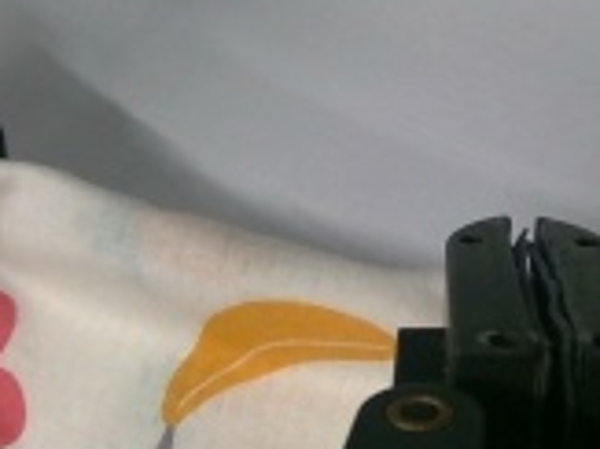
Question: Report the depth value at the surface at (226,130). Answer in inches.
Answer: 7 in

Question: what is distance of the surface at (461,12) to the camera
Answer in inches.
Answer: 6 in

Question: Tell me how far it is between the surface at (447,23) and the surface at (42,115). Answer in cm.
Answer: 12 cm

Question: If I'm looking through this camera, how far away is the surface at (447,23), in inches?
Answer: 6 in

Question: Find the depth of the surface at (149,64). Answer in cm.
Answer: 21 cm

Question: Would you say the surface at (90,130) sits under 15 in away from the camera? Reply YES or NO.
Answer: YES

